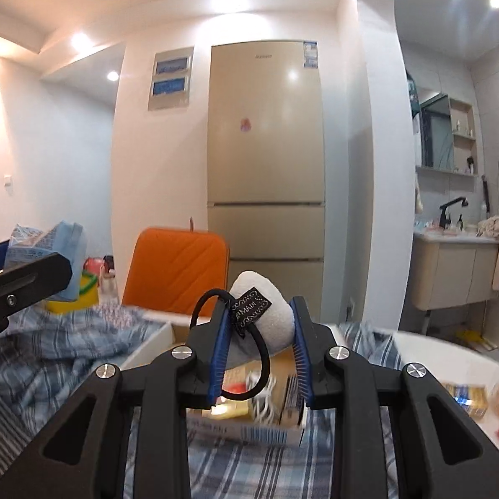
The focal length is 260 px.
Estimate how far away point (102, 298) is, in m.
2.190
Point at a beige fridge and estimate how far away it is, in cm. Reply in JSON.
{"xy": [265, 99], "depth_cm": 103.5}
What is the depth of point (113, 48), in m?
1.554
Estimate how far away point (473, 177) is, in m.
1.432
